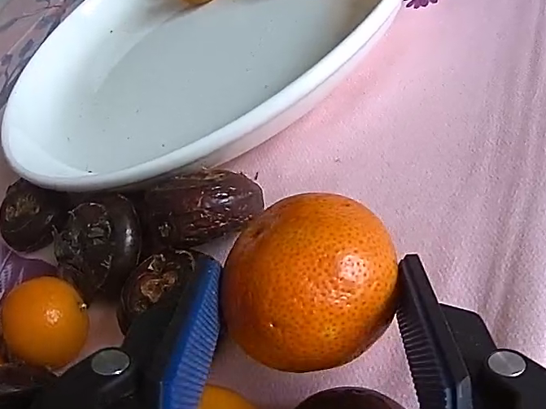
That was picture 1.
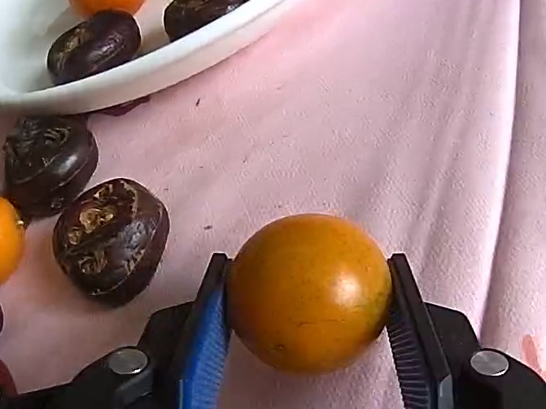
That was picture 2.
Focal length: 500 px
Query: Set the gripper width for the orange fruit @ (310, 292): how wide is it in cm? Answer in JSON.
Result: {"estimate_cm": 3.5}
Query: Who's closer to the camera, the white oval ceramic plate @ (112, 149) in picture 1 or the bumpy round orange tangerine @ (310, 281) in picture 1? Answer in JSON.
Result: {"estimate": "bumpy round orange tangerine"}
